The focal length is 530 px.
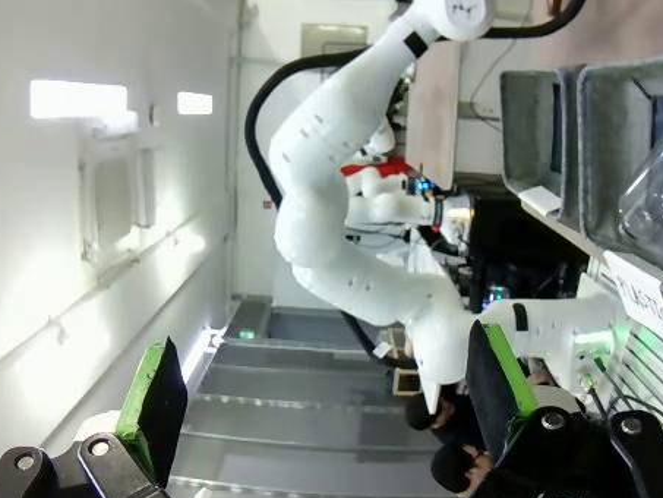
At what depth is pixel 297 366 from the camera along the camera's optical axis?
15.850 ft

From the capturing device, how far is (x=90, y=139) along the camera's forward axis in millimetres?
2598

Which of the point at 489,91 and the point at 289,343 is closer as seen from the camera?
the point at 489,91

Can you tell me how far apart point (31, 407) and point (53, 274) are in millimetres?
653

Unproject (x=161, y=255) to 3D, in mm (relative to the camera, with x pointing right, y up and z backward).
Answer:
(-1219, -55, -3717)

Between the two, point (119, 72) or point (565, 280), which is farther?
point (119, 72)

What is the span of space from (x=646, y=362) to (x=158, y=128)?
3.38 metres

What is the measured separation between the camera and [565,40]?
861 millimetres

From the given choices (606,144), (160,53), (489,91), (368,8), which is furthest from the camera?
(368,8)

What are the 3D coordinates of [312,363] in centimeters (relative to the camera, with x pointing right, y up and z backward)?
(-17.2, -107.4, -491.4)

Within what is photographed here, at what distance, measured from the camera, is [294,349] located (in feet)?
16.62

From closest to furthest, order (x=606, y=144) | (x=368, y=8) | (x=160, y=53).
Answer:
1. (x=606, y=144)
2. (x=160, y=53)
3. (x=368, y=8)

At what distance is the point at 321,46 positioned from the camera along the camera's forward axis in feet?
17.09

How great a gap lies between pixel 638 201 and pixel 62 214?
8.110ft

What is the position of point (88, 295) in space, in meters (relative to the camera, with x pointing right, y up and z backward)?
(-1.308, -0.262, -2.679)

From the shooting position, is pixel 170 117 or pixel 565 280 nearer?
pixel 565 280

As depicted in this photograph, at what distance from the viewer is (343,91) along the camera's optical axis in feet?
2.02

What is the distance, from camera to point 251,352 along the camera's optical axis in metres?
4.96

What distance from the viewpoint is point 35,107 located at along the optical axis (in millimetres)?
2072

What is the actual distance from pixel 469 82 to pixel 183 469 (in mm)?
3116

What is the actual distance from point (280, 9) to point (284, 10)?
50mm

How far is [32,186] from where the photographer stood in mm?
2113

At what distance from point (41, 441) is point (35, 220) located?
1.07 meters
